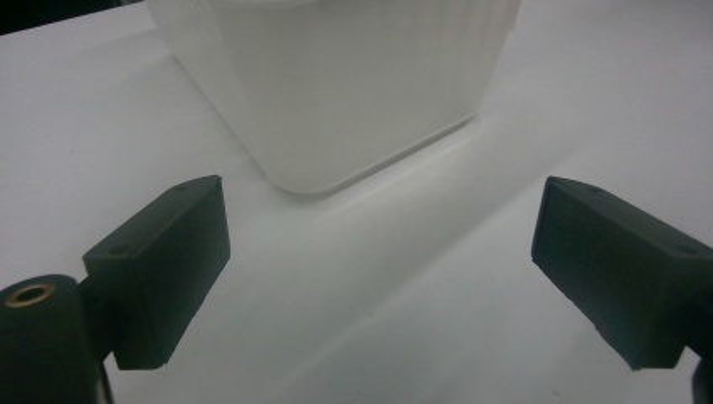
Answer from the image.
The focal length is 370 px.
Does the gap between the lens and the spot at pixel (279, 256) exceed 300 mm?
No

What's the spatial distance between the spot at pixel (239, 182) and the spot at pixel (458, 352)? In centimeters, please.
It comes to 13.1 cm.

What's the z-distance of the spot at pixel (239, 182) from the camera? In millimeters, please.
About 190 mm.

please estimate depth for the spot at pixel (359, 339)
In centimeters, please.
The depth is 13.2 cm.

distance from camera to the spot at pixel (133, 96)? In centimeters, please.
Somewhere near 25.2 cm.

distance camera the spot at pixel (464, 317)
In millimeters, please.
Around 136 mm.

